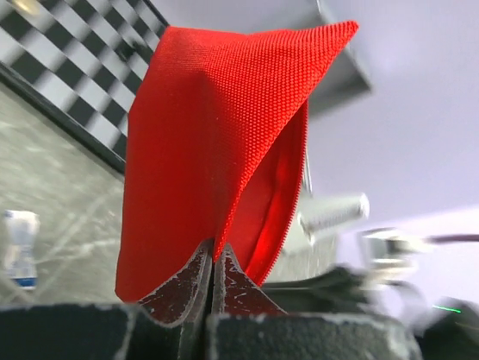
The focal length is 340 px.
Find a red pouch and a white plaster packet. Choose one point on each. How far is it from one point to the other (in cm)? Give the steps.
Red pouch: pixel (218, 129), depth ≈ 12.3 cm
White plaster packet: pixel (21, 224), depth ≈ 35.8 cm
Gap in the image plane ≈ 22.5 cm
Depth gap = 35.8 - 12.3 = 23.5 cm
Straight-line distance = √(gap in the image plane² + depth gap²) = √(22.5² + 23.5²) = 32.5 cm
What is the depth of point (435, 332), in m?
0.304
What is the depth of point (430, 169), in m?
0.808
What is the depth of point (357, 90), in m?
0.660
